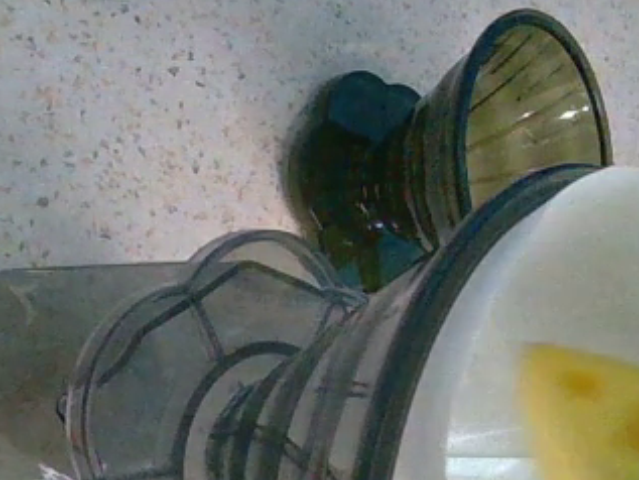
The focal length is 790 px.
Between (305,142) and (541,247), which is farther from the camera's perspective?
(305,142)

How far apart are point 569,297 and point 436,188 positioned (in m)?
0.141

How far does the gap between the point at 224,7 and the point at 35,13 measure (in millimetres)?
79

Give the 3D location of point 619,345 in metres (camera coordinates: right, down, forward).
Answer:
(0.051, 0.019, 0.141)

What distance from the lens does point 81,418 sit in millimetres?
142

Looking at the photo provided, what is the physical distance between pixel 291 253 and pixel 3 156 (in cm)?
10.8

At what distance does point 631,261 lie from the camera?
0.428ft

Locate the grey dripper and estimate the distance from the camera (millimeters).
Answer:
[226,450], 141 millimeters

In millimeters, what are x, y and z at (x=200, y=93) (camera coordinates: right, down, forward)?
(-43, -52, 287)

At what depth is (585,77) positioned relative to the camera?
32.1cm

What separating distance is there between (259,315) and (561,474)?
0.233 feet

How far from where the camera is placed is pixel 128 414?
14.6cm

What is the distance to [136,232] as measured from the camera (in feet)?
0.864

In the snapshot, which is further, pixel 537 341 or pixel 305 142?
pixel 305 142

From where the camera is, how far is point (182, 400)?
153mm

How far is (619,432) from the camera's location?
11.1cm

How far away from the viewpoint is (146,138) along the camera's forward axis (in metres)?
0.269

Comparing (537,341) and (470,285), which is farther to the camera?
(537,341)
